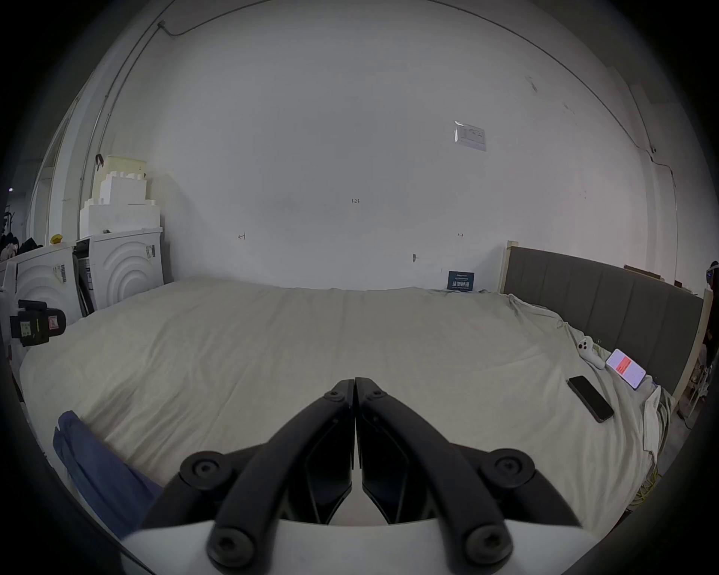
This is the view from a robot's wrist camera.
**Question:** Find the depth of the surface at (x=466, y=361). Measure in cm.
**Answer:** 46.4 cm

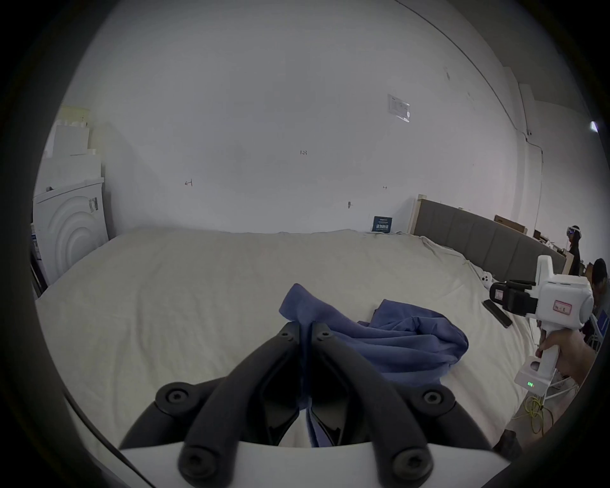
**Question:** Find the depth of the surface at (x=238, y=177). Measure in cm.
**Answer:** 89.6 cm

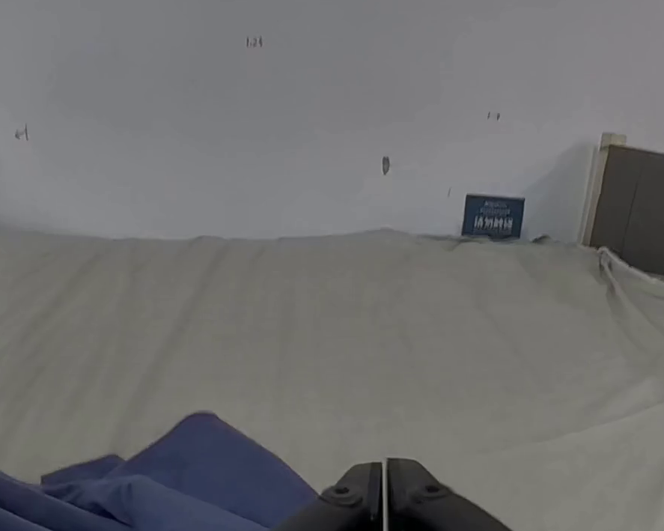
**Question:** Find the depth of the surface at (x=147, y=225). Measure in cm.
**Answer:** 102.9 cm

